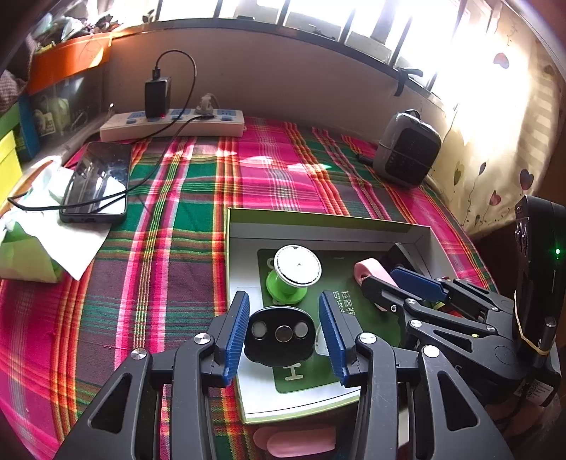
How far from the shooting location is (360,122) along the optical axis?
0.464 meters

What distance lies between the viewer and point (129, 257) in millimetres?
152

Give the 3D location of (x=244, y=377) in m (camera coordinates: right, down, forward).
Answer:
(-0.024, 0.088, 0.119)

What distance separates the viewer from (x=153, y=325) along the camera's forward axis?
126 mm

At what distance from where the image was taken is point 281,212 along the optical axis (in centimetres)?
17.8

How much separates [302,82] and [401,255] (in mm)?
417

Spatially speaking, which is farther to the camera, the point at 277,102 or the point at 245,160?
the point at 277,102

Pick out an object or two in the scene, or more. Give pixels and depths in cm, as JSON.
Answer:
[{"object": "green mat", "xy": [333, 283], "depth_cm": 18.6}]

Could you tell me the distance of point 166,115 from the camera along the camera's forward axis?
11.36 inches

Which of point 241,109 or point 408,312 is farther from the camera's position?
point 241,109

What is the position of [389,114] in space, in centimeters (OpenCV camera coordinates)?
(27.9, -32.9, 44.8)

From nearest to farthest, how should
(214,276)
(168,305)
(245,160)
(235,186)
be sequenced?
(168,305) → (214,276) → (235,186) → (245,160)

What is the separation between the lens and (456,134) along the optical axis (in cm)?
42.9

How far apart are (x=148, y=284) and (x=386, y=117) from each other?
603 mm

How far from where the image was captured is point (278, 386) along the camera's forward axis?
121mm

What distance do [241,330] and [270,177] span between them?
8.09 inches

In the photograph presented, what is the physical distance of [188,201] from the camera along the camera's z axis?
20.4cm

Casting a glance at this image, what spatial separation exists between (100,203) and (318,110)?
1.539ft
